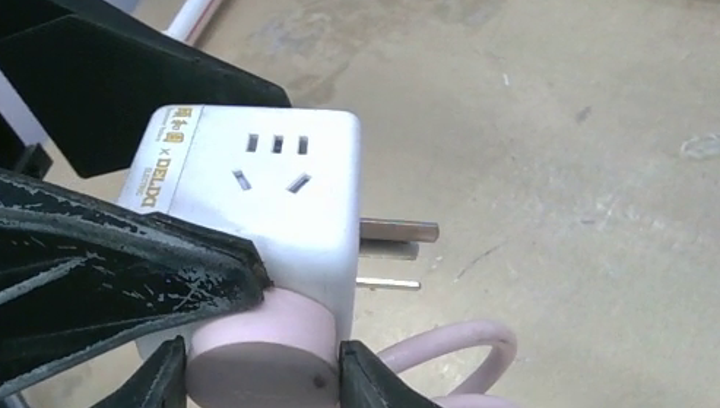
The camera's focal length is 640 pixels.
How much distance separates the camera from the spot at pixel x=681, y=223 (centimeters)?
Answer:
Approximately 31.8 centimeters.
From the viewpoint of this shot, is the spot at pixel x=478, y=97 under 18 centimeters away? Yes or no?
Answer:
No
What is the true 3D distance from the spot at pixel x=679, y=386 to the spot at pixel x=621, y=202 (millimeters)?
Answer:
That's roughly 92 millimeters.
